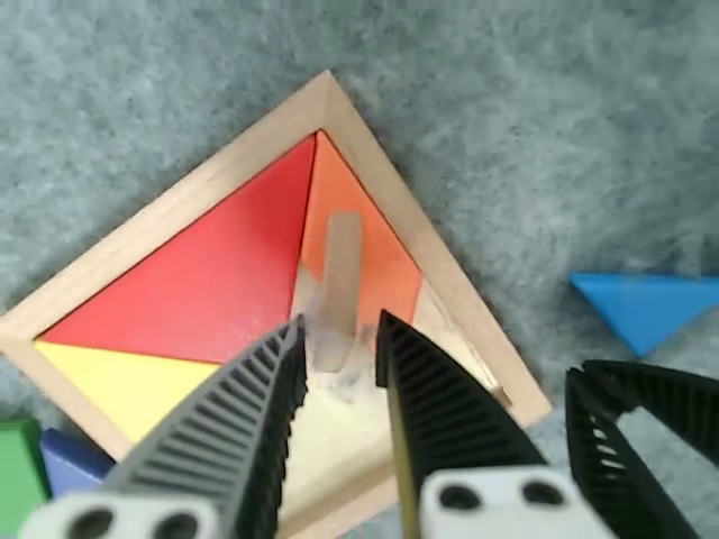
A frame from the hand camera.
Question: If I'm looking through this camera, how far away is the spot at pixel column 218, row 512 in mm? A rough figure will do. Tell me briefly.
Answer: Roughly 73 mm.

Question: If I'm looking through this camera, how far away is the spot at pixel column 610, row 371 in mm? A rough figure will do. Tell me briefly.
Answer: Roughly 145 mm.

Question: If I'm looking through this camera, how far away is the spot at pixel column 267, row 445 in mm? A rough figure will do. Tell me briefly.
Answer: Roughly 93 mm.

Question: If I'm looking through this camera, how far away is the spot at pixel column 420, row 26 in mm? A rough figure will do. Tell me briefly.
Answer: Roughly 130 mm.

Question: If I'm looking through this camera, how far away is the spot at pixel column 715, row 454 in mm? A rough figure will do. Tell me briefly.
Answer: Roughly 118 mm.

